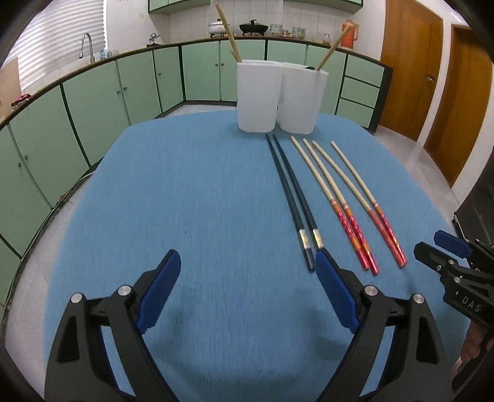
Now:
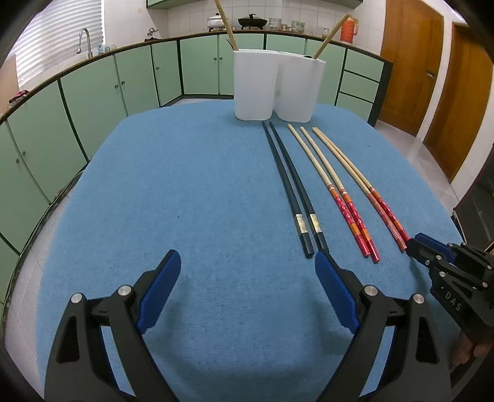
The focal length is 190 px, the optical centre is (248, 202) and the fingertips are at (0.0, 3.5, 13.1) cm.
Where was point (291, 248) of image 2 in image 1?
[293, 263]
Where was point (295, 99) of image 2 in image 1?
[298, 111]
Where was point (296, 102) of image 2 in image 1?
[299, 114]
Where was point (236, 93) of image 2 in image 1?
[239, 105]
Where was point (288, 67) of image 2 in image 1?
[291, 79]
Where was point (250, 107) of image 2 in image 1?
[253, 120]
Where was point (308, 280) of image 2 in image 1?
[310, 292]
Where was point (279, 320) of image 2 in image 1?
[282, 331]
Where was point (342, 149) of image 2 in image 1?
[344, 163]
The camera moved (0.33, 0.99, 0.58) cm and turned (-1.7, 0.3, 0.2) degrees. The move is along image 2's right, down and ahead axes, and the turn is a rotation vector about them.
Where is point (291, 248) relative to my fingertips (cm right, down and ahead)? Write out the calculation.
Same point in image 1: (293, 263)
Lens distortion: small
With the camera's turn undone = (293, 263) rotated by (1.7, -0.3, -0.2) degrees = (292, 257)
Parallax in y = 257 − 248 = 9 px, too small to triangulate
Depth ≈ 15.2 cm
Right of the camera ≈ 3.6 cm
Down from the camera ≈ 3.8 cm
From the fingertips = (right, down, depth) − fingertips = (3.6, 3.8, 15.2) − (0.0, 3.5, 13.1) = (3.6, 0.3, 2.1) cm
Between the fingers? no
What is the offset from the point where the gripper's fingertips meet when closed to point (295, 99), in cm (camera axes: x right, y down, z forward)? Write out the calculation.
Same point in image 1: (298, 111)
Lens distortion: too large to triangulate
Depth ≈ 27.9 cm
Right of the camera ≈ 8.0 cm
Down from the camera ≈ -17.3 cm
From the fingertips = (right, down, depth) − fingertips = (8.0, -17.3, 27.9) − (0.0, 3.5, 13.1) = (8.0, -20.8, 14.8) cm
Between the fingers? no
